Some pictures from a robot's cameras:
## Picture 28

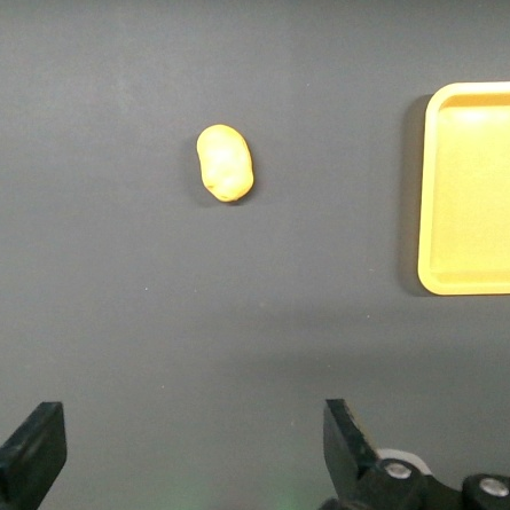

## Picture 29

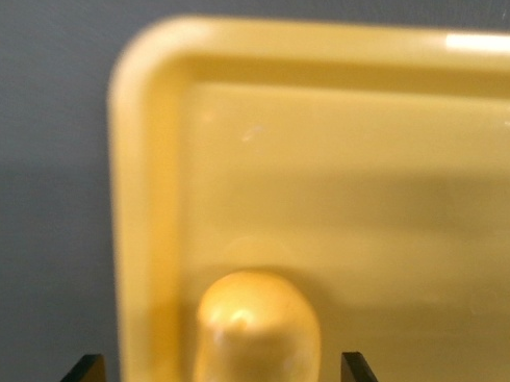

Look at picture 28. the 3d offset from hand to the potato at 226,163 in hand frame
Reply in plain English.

Roughly 0.013 metres to the right, 0.147 metres up and 0.380 metres forward.

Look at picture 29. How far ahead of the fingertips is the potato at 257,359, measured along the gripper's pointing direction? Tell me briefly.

About 0.021 metres.

